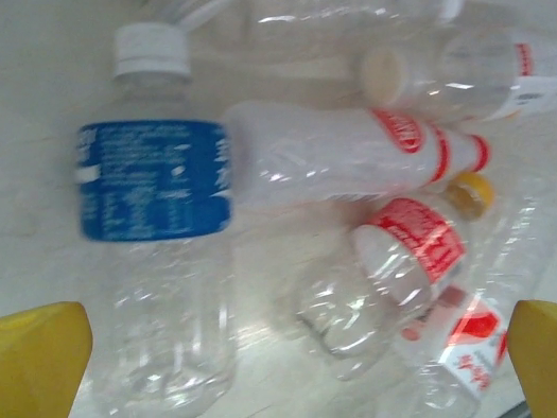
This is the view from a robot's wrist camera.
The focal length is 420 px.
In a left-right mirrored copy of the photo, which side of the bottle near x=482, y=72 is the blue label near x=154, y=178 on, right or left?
right
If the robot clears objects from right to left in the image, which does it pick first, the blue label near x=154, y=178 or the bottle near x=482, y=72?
the bottle
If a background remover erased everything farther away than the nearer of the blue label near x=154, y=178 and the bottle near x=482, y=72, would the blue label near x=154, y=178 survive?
yes
